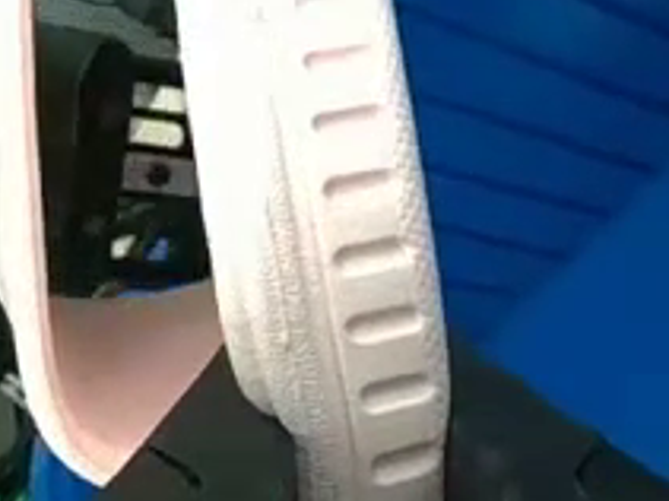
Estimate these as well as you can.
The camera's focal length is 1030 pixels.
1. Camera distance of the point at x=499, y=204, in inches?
The depth is 18.6 in.
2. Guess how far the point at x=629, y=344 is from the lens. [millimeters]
The point at x=629, y=344 sits about 486 mm away.
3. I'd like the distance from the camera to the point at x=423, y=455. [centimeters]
The depth is 8.5 cm.
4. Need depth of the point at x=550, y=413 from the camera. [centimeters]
Depth: 8.2 cm.
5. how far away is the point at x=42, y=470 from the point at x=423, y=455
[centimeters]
I get 47.1 cm.
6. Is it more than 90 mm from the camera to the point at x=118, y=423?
Yes
